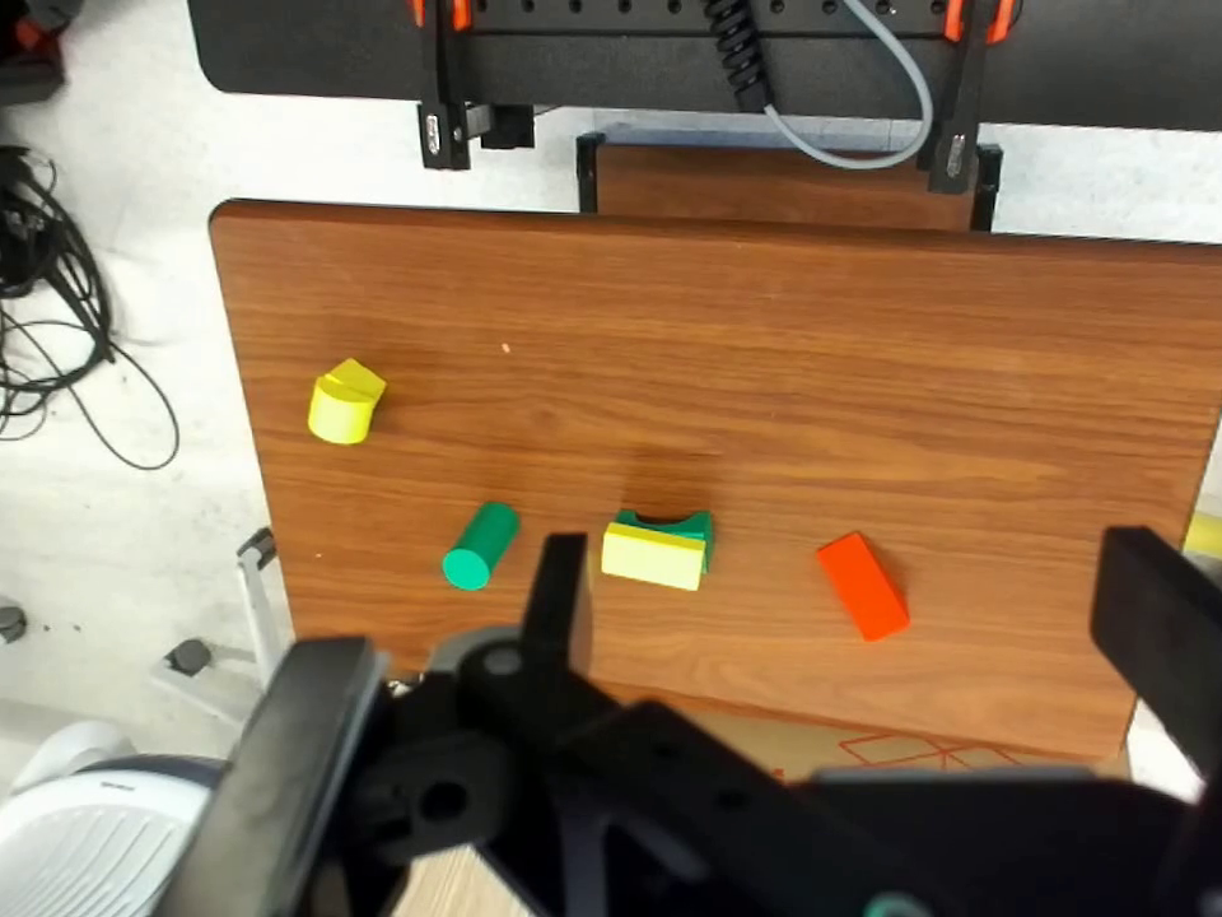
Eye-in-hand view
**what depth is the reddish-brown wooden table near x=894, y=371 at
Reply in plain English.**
It's 52.5cm away.

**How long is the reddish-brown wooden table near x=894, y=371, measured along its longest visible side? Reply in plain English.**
Estimated 59.1cm.

